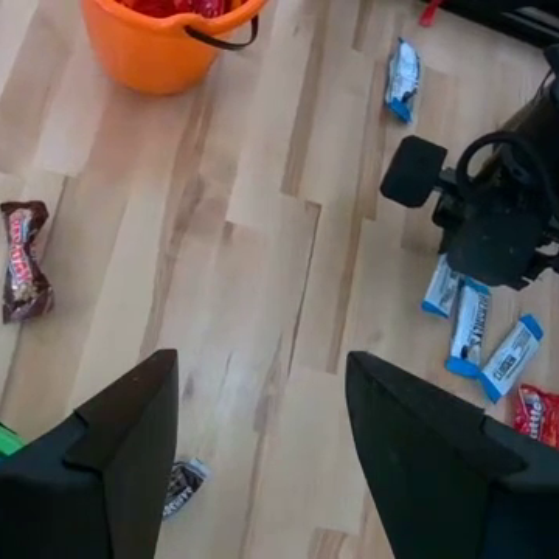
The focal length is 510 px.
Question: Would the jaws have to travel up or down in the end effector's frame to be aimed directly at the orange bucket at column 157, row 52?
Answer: up

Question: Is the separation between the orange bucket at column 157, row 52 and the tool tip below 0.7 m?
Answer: yes

